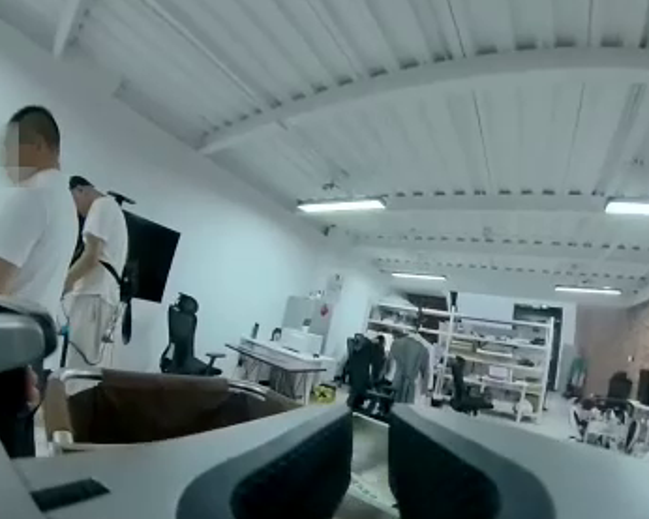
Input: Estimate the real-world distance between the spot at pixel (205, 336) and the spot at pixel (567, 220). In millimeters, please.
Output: 4576 mm
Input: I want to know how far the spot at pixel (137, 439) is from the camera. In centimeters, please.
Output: 45.8 cm
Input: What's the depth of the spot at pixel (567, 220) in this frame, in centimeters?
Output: 250.5 cm
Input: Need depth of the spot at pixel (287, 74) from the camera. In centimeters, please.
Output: 196.1 cm
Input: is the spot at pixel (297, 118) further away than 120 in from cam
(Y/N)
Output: N
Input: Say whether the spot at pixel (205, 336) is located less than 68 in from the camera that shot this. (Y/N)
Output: N
